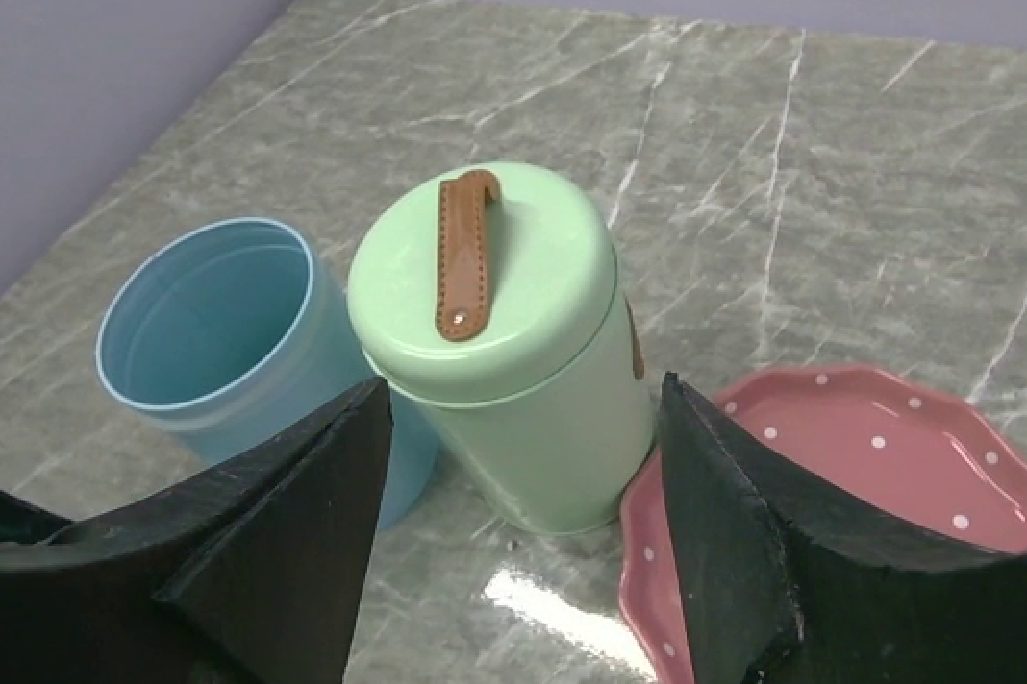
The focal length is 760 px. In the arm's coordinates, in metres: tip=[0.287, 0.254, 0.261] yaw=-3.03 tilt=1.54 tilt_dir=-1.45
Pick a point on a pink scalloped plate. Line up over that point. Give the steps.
Pink scalloped plate: at (879, 464)
Spot straight below the gripper: (678, 675)
Offset right in the picture ≈ 0.108 m
Offset up in the picture ≈ 0.087 m
Picture right, in the arm's axes = (cos(yaw), sin(yaw)) = (cos(-3.03), sin(-3.03)) = (-0.994, -0.111)
Picture up, in the arm's axes = (-sin(yaw), cos(yaw)) = (0.111, -0.994)
Move = offset right × picture right + offset up × picture up = 0.108 × (-0.994, -0.111) + 0.087 × (0.111, -0.994) = (-0.098, -0.098) m
Target = tip + move = (0.287, 0.254) + (-0.098, -0.098) = (0.189, 0.156) m
Length of the move = √((-0.098)² + (-0.098)²) = 0.139 m
Lined up before the move (within 0.02 m)? 0.139 ≥ 0.02, so no
